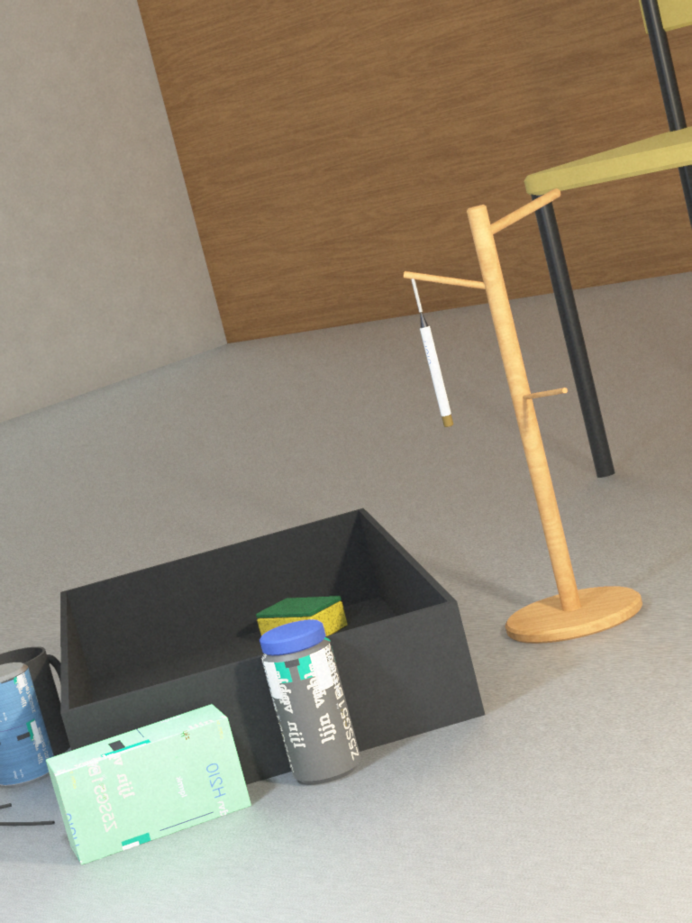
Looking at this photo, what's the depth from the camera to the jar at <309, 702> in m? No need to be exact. 1.8
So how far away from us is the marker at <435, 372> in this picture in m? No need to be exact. 2.2
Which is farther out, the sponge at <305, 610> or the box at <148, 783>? sponge
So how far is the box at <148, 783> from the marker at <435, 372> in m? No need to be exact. 0.6
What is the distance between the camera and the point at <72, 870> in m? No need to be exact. 1.8
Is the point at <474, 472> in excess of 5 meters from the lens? No
